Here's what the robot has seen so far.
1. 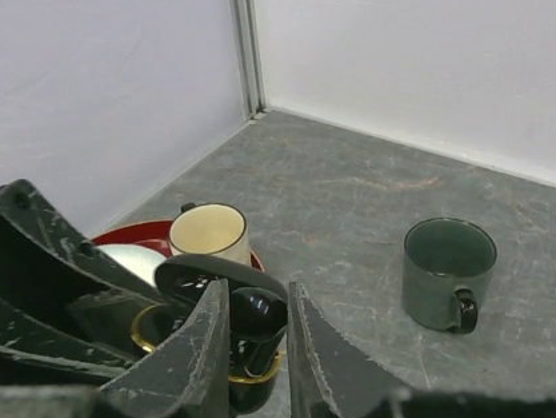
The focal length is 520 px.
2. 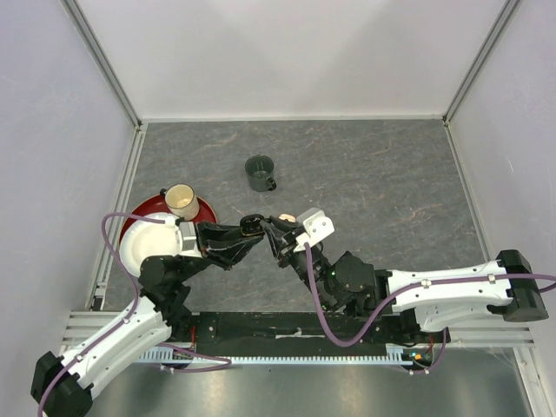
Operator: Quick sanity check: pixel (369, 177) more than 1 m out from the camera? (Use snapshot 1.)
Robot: no
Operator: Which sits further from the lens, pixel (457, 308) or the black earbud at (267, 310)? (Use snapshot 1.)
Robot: pixel (457, 308)
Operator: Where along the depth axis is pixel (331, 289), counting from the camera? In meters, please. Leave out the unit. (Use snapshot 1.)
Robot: 0.614
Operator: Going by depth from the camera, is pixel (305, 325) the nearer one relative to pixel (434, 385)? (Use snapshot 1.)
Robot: yes
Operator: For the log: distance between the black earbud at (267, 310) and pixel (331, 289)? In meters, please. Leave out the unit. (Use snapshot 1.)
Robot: 0.475
